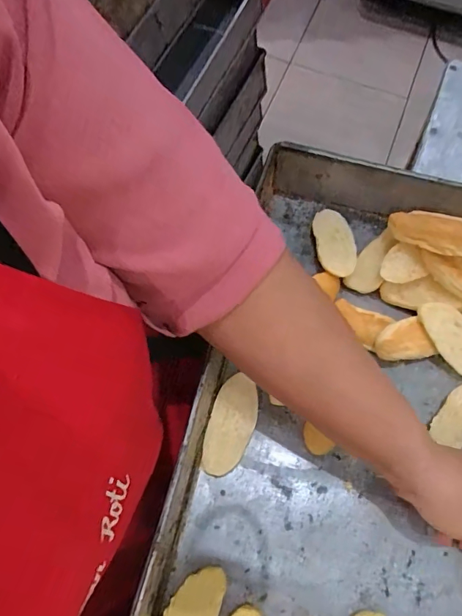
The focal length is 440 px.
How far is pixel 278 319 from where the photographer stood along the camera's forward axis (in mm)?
264

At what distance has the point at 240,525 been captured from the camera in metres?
0.351

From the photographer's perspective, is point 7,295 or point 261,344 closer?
point 7,295

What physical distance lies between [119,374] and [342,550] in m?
0.253

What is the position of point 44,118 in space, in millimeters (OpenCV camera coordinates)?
(-65, -66, 177)

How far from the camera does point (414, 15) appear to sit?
1.665 m

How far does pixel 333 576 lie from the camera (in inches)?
12.96

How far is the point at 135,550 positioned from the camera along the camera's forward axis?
0.339 m

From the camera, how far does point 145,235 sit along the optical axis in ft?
0.741

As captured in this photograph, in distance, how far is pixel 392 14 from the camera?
1.719m

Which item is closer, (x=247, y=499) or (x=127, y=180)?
(x=127, y=180)

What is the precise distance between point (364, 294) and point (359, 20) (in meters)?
1.674

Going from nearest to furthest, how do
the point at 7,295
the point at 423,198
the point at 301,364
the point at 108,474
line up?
1. the point at 7,295
2. the point at 108,474
3. the point at 301,364
4. the point at 423,198

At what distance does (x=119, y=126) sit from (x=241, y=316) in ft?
0.384

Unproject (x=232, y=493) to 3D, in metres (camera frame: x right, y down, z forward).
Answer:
(0.001, 0.163, 0.364)

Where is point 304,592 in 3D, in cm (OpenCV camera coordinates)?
(6.0, 23.5, 32.5)

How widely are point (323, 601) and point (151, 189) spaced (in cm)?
33.0

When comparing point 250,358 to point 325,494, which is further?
point 325,494

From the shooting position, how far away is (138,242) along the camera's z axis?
0.742 feet

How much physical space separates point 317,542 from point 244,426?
11.8 centimetres

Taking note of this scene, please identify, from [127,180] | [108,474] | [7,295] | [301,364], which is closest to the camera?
[7,295]

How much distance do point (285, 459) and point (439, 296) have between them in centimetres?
21.8

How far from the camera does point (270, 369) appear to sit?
0.924 feet
